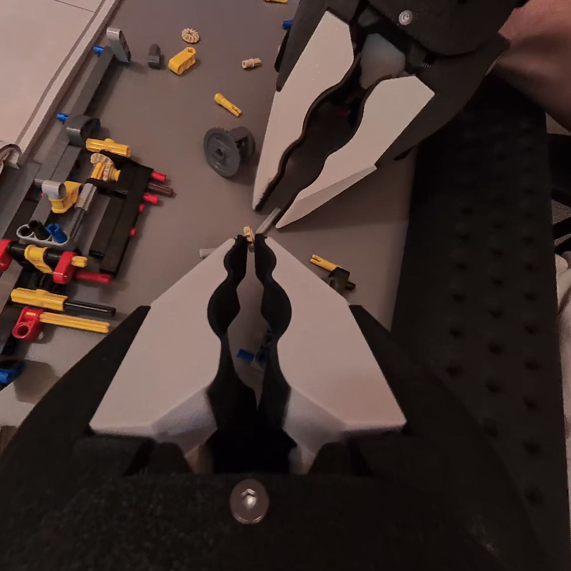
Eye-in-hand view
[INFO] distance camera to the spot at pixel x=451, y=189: 23 centimetres
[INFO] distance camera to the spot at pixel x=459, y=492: 6 centimetres
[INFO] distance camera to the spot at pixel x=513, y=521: 6 centimetres
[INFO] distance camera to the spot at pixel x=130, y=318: 9 centimetres
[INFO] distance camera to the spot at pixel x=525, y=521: 6 centimetres
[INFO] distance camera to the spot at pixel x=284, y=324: 10 centimetres
